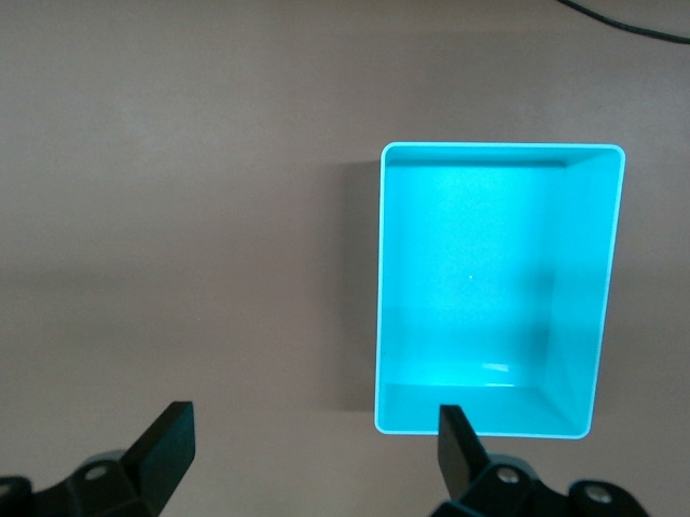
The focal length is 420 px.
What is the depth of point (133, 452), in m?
0.116
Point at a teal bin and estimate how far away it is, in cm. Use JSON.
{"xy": [604, 292], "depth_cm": 39.3}
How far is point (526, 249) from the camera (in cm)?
48.9
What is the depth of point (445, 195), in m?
0.479
